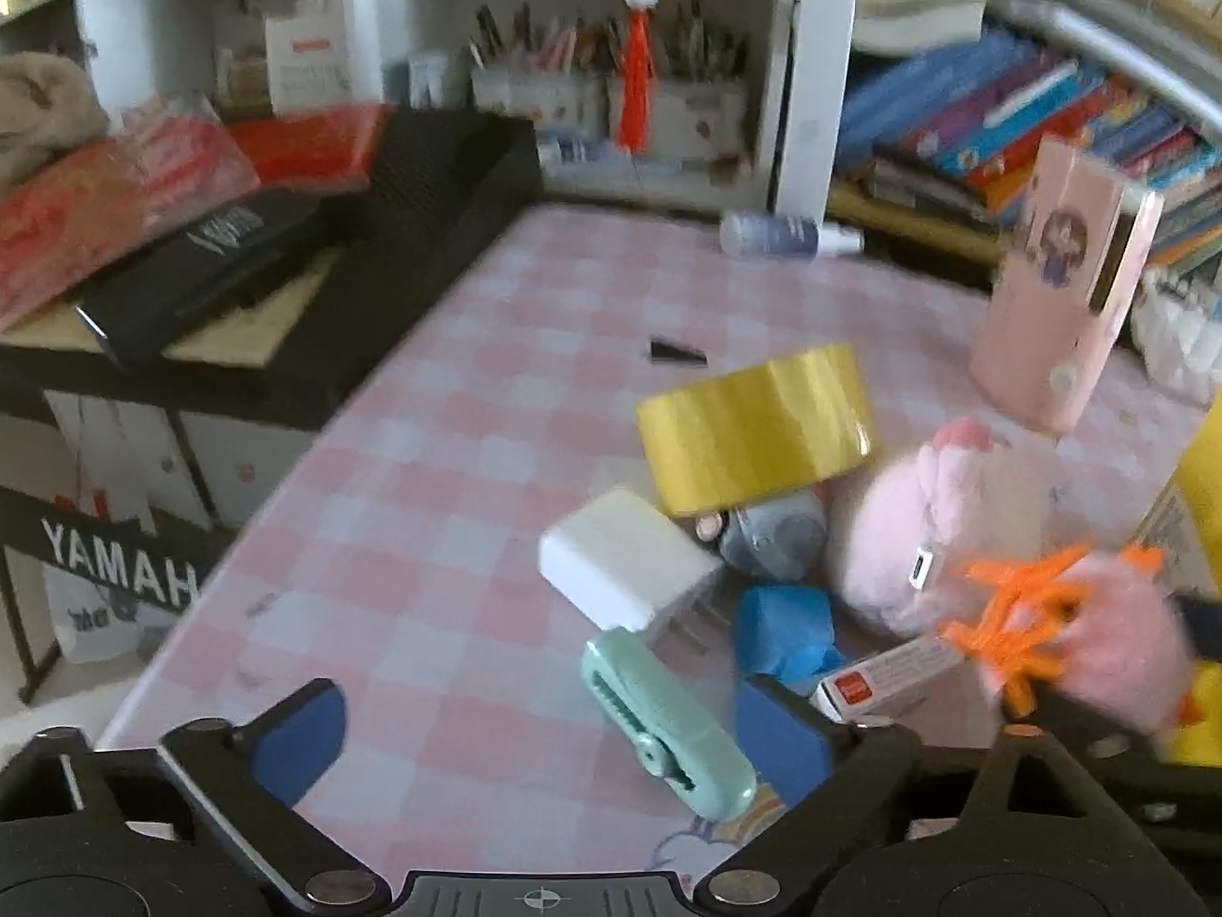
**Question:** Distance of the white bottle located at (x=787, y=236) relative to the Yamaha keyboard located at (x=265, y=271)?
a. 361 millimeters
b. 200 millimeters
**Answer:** a. 361 millimeters

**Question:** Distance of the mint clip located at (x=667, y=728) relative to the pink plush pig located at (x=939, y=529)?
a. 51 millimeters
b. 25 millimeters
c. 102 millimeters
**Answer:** c. 102 millimeters

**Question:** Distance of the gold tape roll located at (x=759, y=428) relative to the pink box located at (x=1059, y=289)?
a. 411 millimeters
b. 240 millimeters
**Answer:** b. 240 millimeters

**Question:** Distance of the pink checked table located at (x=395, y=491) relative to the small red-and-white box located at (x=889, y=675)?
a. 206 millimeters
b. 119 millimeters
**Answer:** a. 206 millimeters

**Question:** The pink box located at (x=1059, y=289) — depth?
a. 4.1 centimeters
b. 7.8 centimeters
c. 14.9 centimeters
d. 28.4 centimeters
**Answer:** d. 28.4 centimeters

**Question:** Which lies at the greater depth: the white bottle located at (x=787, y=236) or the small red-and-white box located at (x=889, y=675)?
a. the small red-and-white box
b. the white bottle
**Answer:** b. the white bottle

